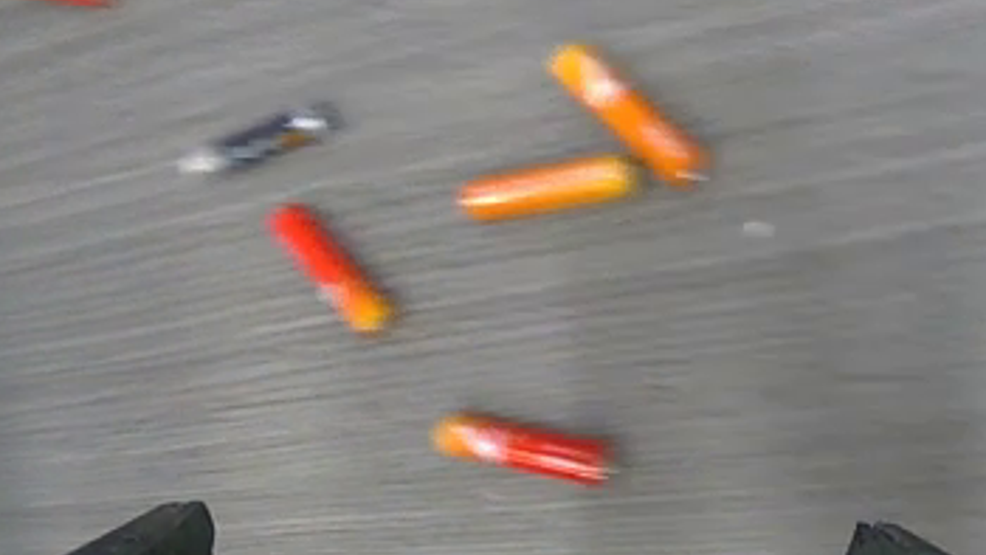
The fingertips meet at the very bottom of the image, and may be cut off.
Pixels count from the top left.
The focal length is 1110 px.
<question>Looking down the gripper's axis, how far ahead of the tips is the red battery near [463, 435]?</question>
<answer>Estimated 3.2 in.</answer>
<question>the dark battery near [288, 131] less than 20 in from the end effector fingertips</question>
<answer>yes</answer>
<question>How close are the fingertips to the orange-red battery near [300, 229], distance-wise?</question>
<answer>Looks like 6.4 in.</answer>
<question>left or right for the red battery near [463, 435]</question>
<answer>Left for the red battery near [463, 435].</answer>
